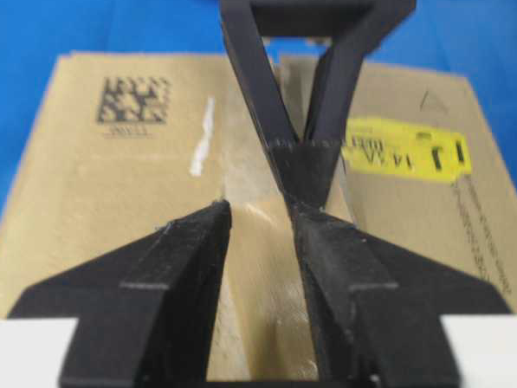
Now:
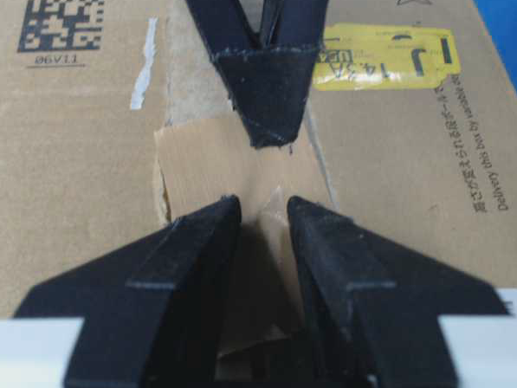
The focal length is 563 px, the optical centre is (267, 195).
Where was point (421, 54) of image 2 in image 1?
[439, 152]
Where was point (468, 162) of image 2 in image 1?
[478, 248]
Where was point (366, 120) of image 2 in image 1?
[393, 205]
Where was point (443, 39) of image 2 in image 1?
[458, 141]
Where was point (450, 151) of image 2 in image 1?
[464, 237]
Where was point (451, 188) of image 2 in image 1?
[464, 269]
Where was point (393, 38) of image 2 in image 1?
[416, 134]
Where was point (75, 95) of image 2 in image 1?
[144, 161]
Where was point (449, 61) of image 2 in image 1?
[463, 162]
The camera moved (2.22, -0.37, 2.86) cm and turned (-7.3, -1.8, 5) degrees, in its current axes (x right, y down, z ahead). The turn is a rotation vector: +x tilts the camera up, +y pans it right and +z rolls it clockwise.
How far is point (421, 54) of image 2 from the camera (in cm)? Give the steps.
Same point in image 1: (439, 152)
Lens distortion: small
Without the rotation = (439, 152) rotated by (7.3, 1.8, -5) degrees = (454, 62)
Parallax in x = 454 - 421 = 33 px
Pixels from centre = 454 - 267 = 187 px
Depth = (focal length * move right - pixels from centre * move ahead) / parallax = (563 * 2.22 - 187 * 2.86) / 33 = (1249.86 - 534.82) / 33 = 715.04 / 33 = 21.7 cm
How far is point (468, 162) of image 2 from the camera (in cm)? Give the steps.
Same point in image 1: (478, 248)
Lens distortion: small
Without the rotation = (478, 248) rotated by (7.3, 1.8, -5) degrees = (499, 157)
Parallax in x = 499 - 468 = 31 px
Pixels from centre = 499 - 267 = 232 px
Depth = (focal length * move right - pixels from centre * move ahead) / parallax = (563 * 2.22 - 232 * 2.86) / 31 = (1249.86 - 663.52) / 31 = 586.34 / 31 = 18.9 cm
